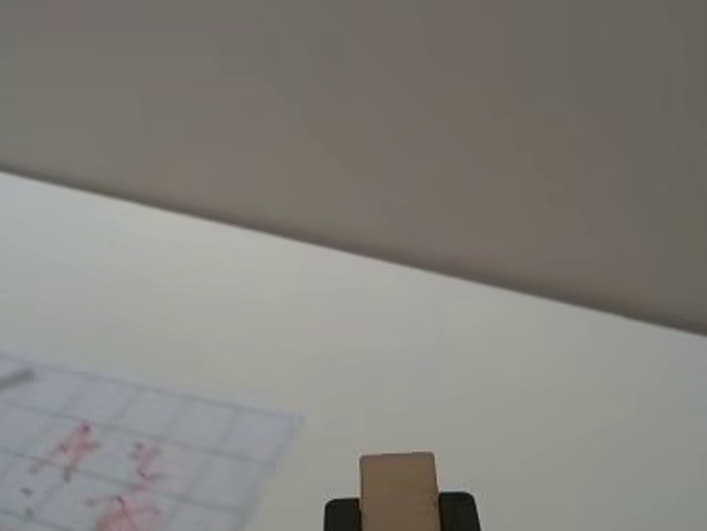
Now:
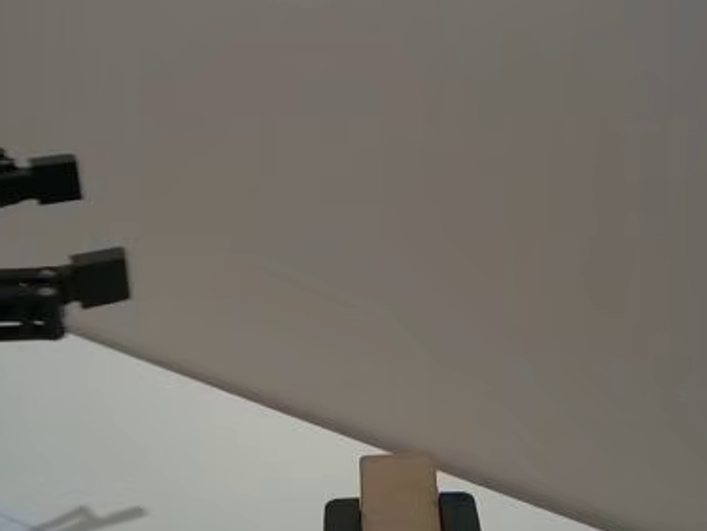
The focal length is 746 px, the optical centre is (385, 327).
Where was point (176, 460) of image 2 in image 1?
[15, 251]
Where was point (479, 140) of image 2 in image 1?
out of view
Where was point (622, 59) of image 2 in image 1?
out of view
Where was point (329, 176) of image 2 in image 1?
out of view
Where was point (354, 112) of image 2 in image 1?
out of view
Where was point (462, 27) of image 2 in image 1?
out of view
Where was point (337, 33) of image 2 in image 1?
out of view
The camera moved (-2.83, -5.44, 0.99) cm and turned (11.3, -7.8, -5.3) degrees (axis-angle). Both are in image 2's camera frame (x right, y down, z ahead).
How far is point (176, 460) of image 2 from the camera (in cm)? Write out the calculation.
Same point in image 1: (15, 251)
Lens distortion: small
With the camera's turn undone = (15, 251) rotated by (-11.3, 7.8, 5.3) degrees = (137, 371)
Parallax in y = 371 - 460 = -89 px
Pixels from centre = 371 - 327 = 44 px
Depth = (focal length * move down - pixels from centre * move ahead) / parallax = (746 * (-5.44) - 44 * 0.99) / (-89) = (-4058.24 - 43.56) / (-89) = -4101.8 / (-89) = 46.1 cm
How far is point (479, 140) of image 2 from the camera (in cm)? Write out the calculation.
Same point in image 1: out of view, so can't triangulate
Depth ~ 38.8 cm
